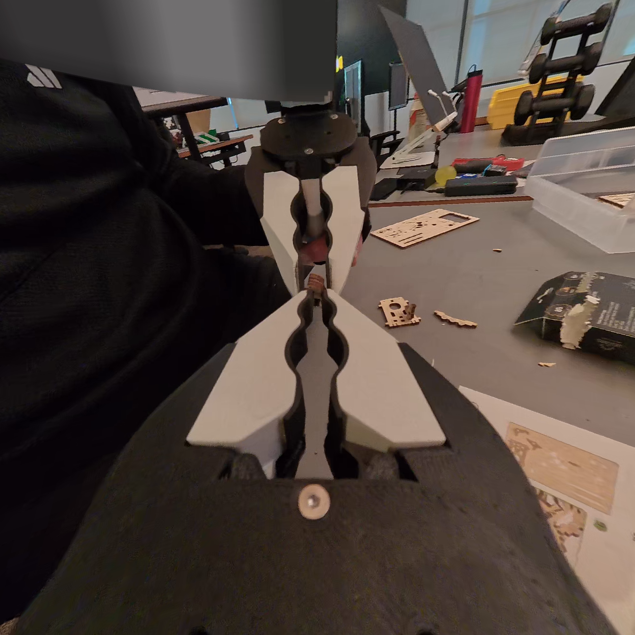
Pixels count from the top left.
point (34, 209) vs point (594, 3) closest: Point (34, 209).
point (594, 3) to point (275, 122) straight line: 5.463 metres.
Euclidean point (34, 209)–point (518, 415): 0.303 metres.
lens-to-point (457, 285) distance: 0.320 metres.
